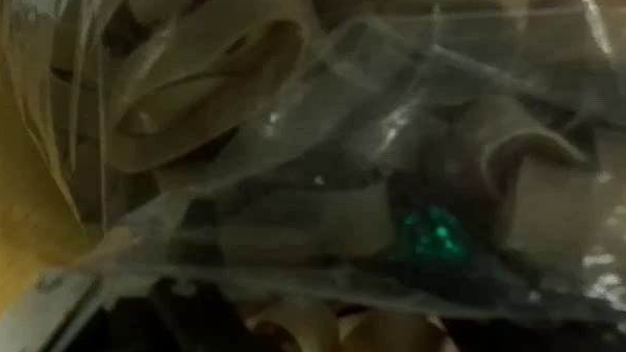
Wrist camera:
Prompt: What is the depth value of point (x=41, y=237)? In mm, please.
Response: 320 millimetres

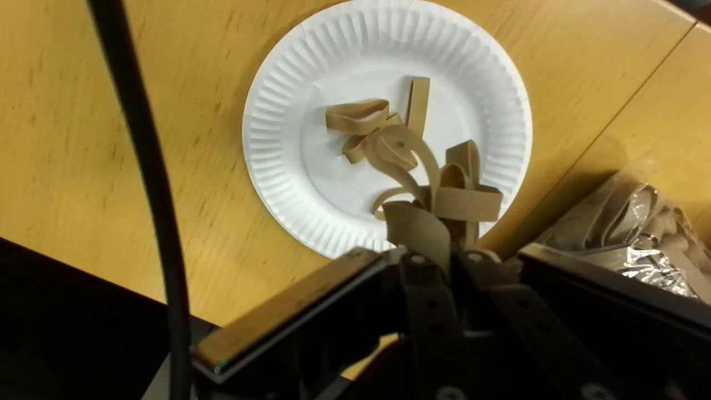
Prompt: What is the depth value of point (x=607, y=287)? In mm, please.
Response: 106 millimetres

